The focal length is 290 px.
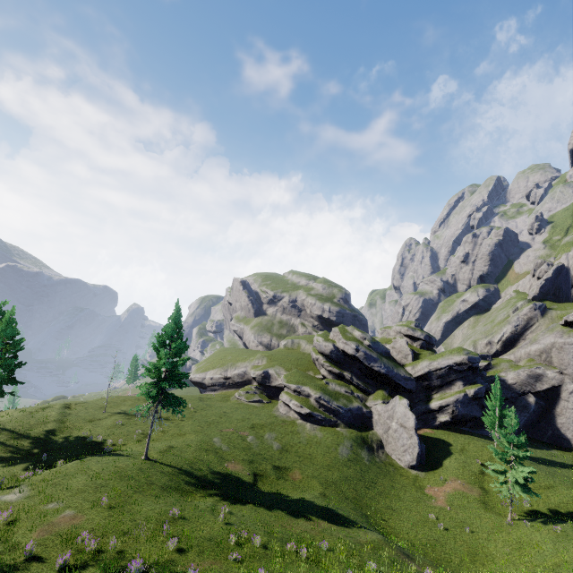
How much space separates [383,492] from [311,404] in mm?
15043

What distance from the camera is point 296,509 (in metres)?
25.4

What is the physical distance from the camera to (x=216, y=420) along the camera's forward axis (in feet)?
135

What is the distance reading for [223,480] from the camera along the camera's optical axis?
27859 mm

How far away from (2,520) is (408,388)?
163ft

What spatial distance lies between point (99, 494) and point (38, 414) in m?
24.1

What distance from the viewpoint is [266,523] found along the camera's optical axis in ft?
72.9

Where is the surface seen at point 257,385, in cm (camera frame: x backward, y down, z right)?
(-5472, 1890, -556)

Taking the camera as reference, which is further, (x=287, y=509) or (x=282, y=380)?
(x=282, y=380)

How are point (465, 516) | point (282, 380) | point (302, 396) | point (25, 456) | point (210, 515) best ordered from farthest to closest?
1. point (282, 380)
2. point (302, 396)
3. point (465, 516)
4. point (25, 456)
5. point (210, 515)

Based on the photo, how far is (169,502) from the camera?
2181 cm

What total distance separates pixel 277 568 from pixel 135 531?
9026mm

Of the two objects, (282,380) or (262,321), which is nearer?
(282,380)

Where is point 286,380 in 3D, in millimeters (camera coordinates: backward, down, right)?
(-48906, 16124, -76)

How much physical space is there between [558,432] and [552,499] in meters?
21.2

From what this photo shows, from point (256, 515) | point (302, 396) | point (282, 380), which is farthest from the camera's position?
point (282, 380)

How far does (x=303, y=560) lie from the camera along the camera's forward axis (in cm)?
1820

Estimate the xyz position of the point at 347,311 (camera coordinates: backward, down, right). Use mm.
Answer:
(-76312, 6558, 16336)

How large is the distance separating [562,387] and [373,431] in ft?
107

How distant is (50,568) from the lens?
567 inches

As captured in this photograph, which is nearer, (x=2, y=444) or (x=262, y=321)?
(x=2, y=444)

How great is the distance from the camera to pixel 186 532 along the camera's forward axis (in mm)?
18125

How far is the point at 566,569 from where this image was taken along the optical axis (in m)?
21.0
